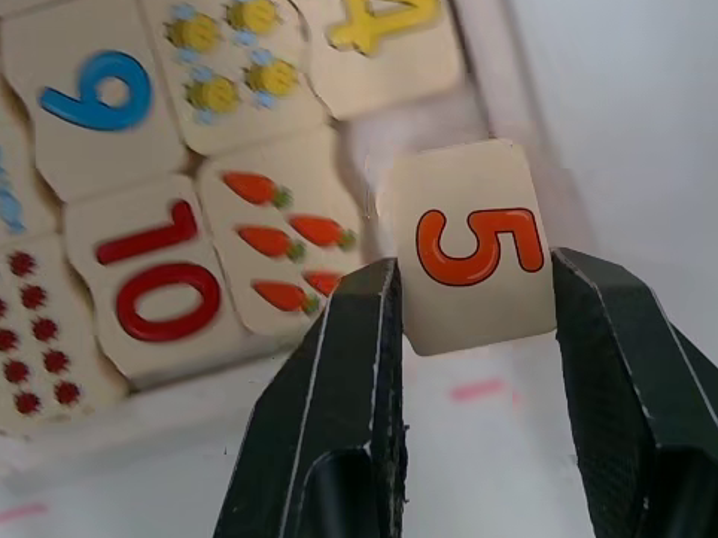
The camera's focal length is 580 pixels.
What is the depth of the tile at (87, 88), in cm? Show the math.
Physical span ≈ 3.5 cm
Endpoints: (61, 4), (119, 187)
Span in pixels = √((119 - 61)² + (187 - 4)²) = 192 px
Distance from the camera = focal length × physical span / span in pixels = 580 × 3.5 / 192 = 10.6 cm
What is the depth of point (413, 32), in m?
0.107
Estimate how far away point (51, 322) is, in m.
0.115
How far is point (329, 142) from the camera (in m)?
0.110
